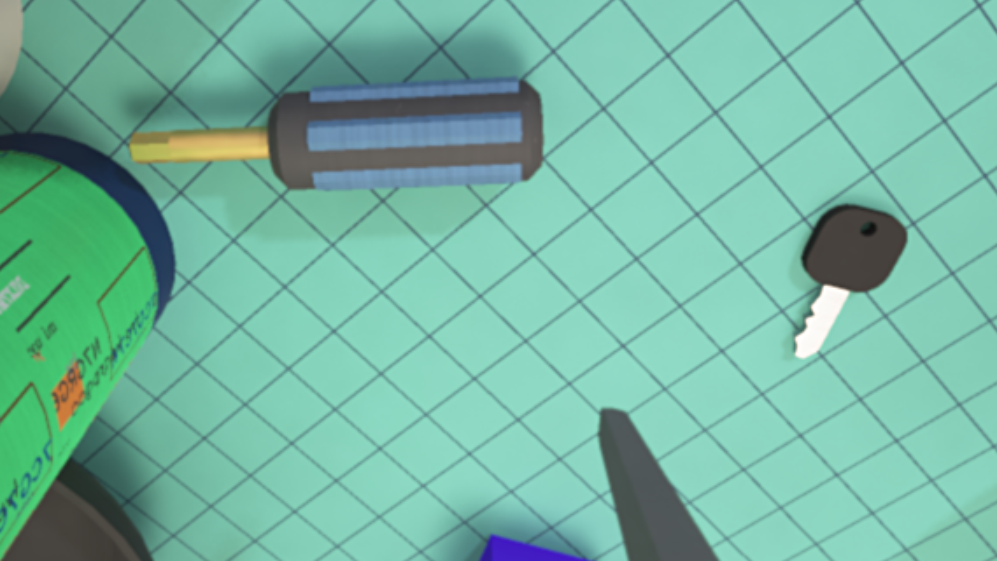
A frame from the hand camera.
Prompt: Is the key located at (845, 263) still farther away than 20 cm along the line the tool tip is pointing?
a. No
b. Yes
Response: a

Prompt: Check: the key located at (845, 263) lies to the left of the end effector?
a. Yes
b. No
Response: b

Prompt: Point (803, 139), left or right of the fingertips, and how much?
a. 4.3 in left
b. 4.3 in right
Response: b

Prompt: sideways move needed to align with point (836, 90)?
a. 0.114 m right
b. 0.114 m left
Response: a

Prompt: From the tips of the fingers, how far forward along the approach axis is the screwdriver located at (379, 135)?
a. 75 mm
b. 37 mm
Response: a

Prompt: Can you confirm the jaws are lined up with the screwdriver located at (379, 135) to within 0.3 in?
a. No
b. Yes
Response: a

